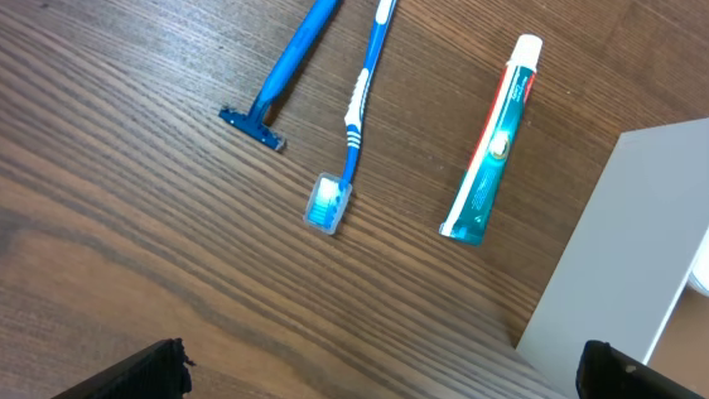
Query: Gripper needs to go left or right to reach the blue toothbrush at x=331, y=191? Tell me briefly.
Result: Measured against the claw, the blue toothbrush at x=331, y=191 lies left.
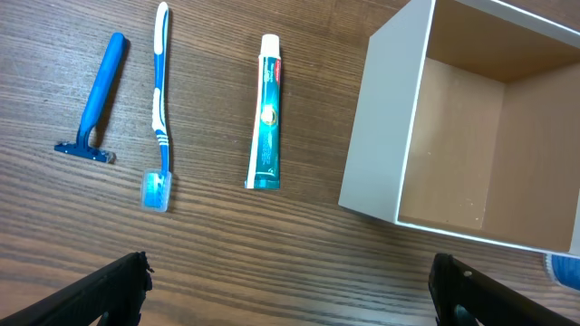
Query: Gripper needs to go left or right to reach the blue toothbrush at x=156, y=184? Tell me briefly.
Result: Measured against the claw, the blue toothbrush at x=156, y=184 lies left.
